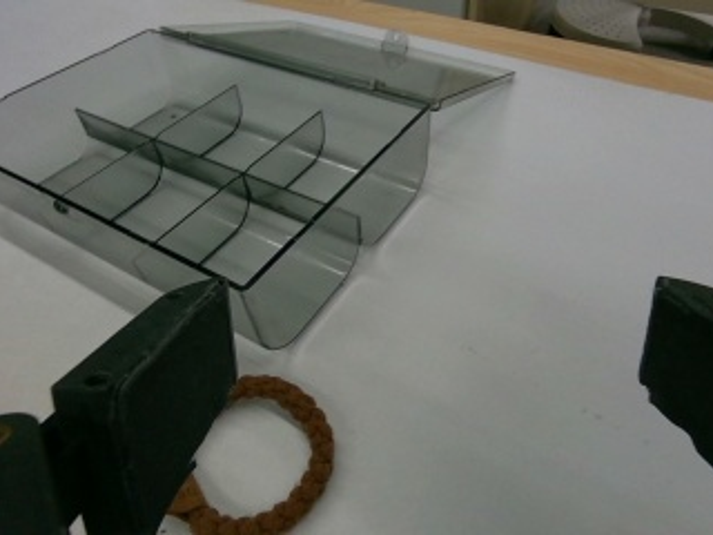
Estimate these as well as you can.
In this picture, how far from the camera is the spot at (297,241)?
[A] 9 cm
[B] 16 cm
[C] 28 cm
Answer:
B
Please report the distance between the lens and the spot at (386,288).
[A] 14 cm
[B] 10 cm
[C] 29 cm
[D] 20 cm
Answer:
D
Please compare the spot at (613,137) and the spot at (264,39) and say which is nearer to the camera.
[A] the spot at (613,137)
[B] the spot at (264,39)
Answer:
A
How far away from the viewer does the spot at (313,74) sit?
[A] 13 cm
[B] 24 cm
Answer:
B
